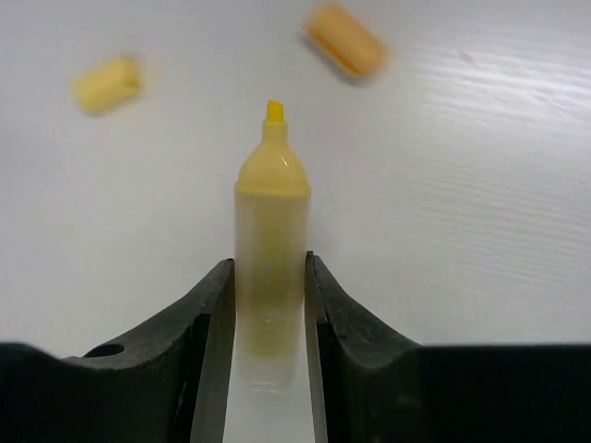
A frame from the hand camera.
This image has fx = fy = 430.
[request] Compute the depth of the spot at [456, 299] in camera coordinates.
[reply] That's 21.1 centimeters.
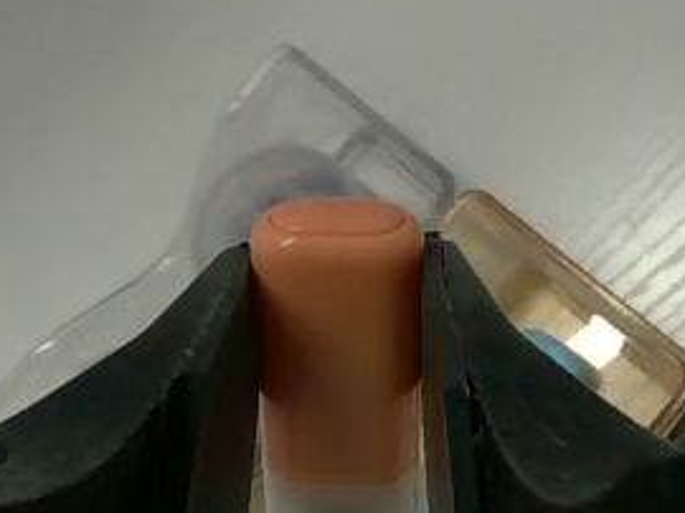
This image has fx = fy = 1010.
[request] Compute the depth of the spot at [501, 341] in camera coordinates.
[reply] That's 10.5 centimeters.
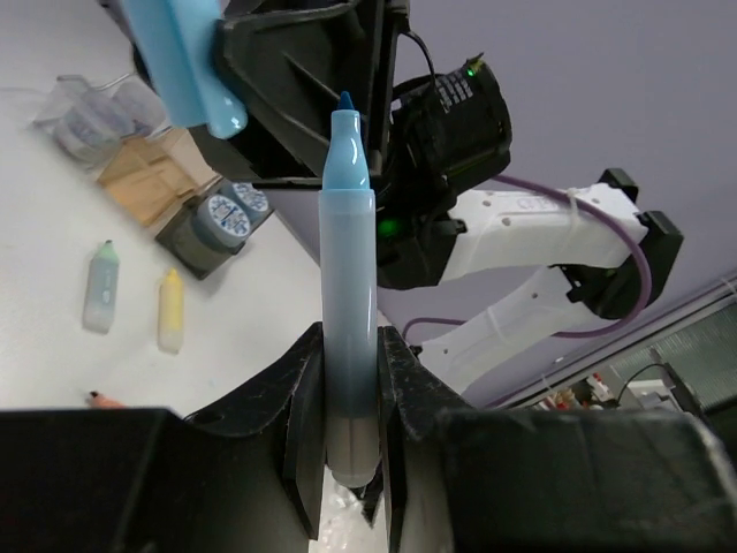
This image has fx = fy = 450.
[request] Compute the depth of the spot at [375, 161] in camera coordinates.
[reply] That's 20.9 centimeters.
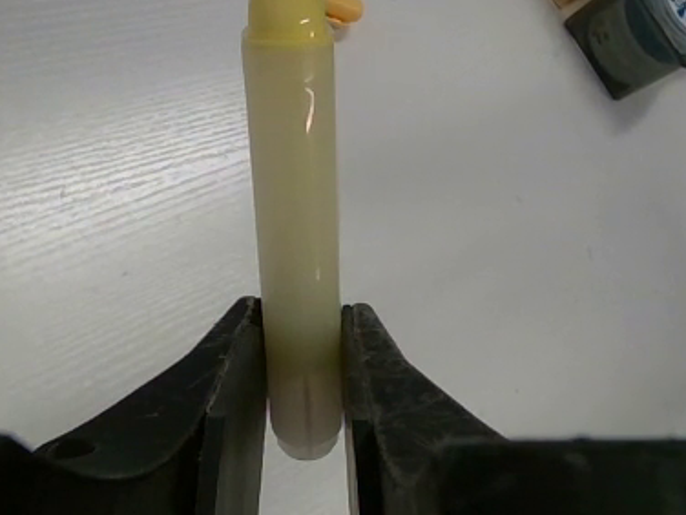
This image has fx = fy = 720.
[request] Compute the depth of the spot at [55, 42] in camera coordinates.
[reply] That's 34.1 centimeters.
